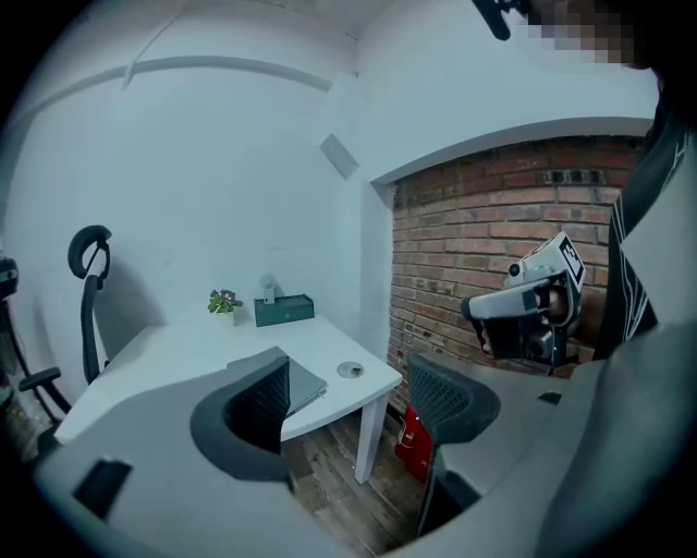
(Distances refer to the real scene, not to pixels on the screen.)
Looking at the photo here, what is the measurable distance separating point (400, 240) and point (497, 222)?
44.8cm

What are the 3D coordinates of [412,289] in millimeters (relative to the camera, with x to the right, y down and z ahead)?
(304, 57, 764)

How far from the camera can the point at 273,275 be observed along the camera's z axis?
705 millimetres

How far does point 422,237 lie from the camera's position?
70.1 centimetres

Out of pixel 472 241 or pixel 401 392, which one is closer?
pixel 472 241

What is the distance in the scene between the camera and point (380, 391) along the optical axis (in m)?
0.31

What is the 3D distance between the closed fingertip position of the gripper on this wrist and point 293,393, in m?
0.27

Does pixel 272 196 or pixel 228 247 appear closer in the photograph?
pixel 228 247

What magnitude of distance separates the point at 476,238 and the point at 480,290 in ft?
0.62

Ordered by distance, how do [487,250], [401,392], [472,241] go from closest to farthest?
[487,250], [472,241], [401,392]

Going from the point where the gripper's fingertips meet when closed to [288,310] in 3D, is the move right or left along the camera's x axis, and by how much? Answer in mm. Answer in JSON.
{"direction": "left", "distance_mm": 253}

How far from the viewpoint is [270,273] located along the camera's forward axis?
0.70 meters

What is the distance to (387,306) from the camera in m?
0.91

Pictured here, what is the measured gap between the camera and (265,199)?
2.105 ft

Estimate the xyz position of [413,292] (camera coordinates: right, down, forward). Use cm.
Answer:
(30.7, 7.2, 75.9)

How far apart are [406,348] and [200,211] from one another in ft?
3.76

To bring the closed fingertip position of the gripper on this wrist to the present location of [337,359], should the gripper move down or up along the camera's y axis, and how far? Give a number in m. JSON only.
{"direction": "down", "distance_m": 0.167}

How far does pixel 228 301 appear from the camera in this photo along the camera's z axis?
0.52 meters

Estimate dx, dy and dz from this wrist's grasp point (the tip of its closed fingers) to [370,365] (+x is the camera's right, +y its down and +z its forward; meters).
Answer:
(0.047, 0.172, 0.279)

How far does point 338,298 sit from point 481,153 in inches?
36.33

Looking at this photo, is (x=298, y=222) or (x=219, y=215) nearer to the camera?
(x=219, y=215)

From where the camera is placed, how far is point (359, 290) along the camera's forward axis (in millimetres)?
793

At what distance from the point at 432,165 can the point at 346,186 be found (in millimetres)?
441

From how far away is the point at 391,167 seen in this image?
623mm

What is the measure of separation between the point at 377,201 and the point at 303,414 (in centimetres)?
87.1

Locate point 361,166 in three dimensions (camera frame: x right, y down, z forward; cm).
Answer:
(5.8, -55.0, 72.0)

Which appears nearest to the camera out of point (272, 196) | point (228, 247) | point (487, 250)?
point (487, 250)
